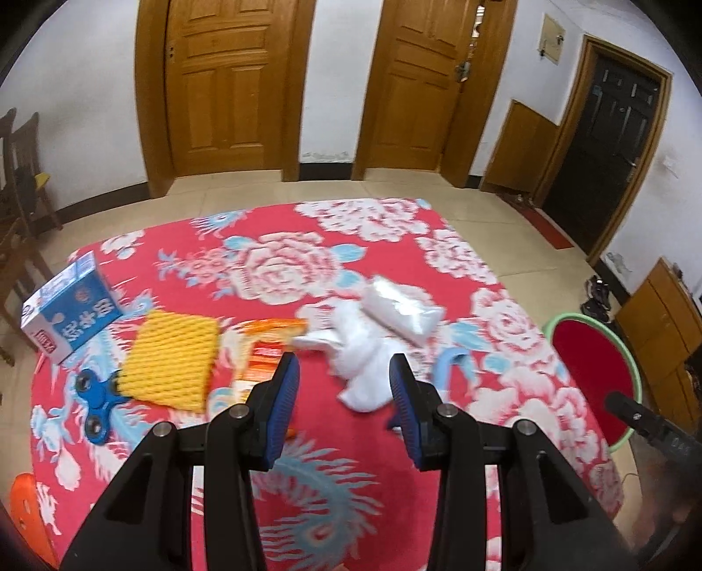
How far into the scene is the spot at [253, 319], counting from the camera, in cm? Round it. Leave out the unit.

23

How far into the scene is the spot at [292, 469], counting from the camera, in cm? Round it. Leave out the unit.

15

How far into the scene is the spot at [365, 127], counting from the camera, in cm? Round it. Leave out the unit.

145

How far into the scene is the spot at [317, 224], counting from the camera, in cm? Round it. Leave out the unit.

33

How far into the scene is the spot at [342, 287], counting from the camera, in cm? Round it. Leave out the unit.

26

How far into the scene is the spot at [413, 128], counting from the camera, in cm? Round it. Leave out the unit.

176

